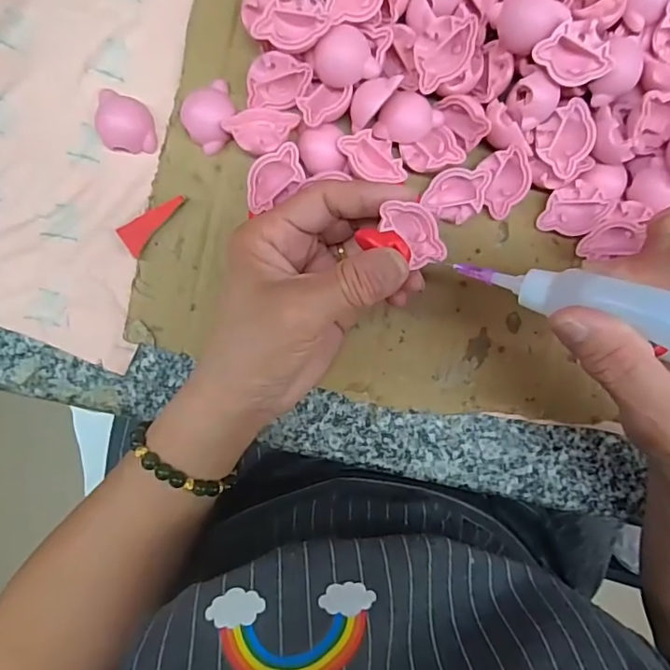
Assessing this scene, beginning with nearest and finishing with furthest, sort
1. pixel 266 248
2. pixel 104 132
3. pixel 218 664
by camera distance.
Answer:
pixel 218 664 < pixel 266 248 < pixel 104 132

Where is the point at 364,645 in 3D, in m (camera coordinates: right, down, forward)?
(0.012, 0.122, 0.210)

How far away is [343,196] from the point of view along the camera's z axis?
24.2 cm

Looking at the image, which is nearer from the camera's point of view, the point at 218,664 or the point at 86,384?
the point at 218,664

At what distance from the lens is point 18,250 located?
0.28 metres

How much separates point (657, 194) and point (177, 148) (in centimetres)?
25.6

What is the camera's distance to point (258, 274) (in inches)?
9.39

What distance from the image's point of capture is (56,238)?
0.28m

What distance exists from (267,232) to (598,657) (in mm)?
233

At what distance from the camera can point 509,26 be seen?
0.26 metres

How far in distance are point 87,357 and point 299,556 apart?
0.15m

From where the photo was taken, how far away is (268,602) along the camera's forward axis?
22.2 cm

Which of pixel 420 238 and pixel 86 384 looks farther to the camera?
pixel 86 384

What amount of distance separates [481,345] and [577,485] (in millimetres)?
105

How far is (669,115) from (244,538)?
0.34 m

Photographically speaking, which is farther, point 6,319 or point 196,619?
point 6,319

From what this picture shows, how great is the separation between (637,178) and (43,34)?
1.071ft

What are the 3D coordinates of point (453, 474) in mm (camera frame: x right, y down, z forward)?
(69, 81, 312)

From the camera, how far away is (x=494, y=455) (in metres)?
0.31

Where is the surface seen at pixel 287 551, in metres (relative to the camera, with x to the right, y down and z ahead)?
(-0.021, 0.097, 0.240)

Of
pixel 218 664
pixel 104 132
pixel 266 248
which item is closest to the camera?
pixel 218 664

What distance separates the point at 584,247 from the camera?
293 millimetres

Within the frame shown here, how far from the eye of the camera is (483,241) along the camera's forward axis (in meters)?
0.30
